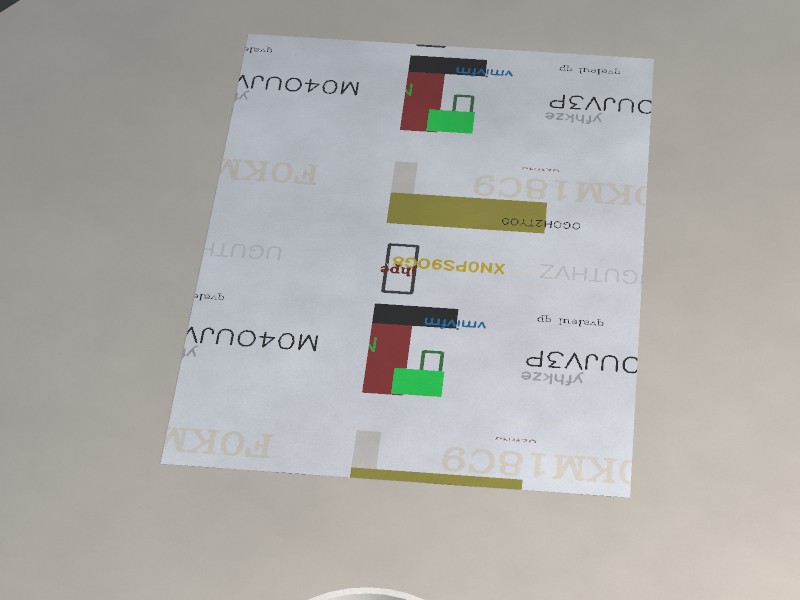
Prompt: What's the 3D distance the spot at [30, 176] to the spot at [253, 311]?
Response: I get 0.15 meters.

Prompt: What's the depth to the spot at [718, 71]?
Response: Close to 1.49 meters.

Prompt: What's the depth of the spot at [253, 311] in this frame?
Response: Depth: 1.37 meters.

Prompt: What's the distance to the spot at [353, 239] from the camera position?
Response: 1.40 meters or so.

